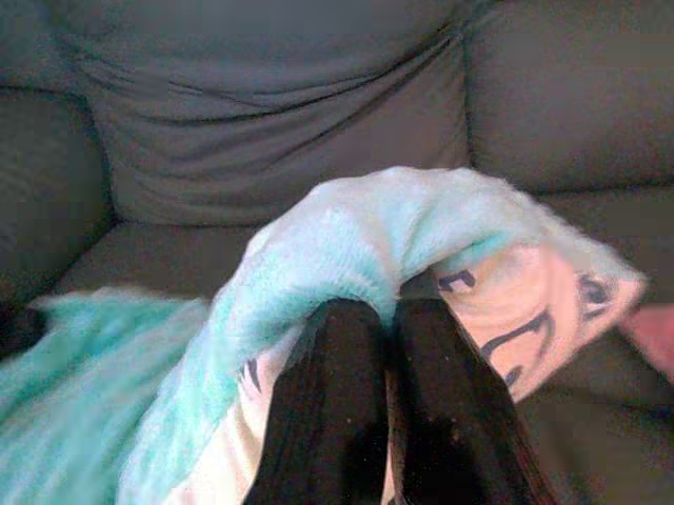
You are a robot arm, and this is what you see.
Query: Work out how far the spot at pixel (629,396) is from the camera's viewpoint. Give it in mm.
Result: 308 mm
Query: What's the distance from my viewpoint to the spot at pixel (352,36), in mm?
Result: 445 mm
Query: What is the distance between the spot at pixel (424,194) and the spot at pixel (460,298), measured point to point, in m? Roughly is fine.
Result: 0.03 m
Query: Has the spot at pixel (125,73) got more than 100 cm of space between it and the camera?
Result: no
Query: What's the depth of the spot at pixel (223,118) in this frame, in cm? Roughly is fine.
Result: 48 cm
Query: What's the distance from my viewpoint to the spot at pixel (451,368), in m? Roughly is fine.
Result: 0.07 m
